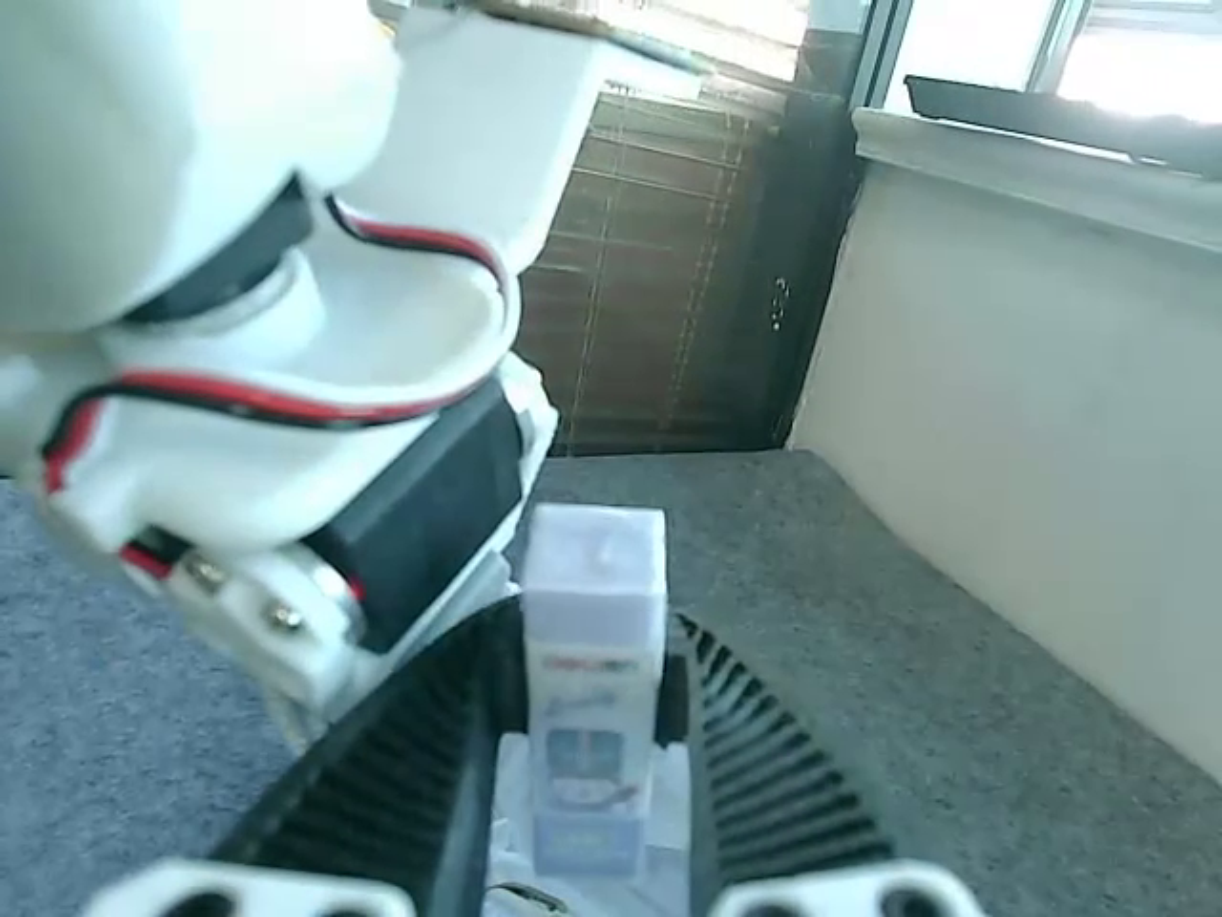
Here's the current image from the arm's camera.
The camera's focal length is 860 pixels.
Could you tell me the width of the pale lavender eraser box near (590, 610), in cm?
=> 1.7
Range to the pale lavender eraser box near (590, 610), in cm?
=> 10.8
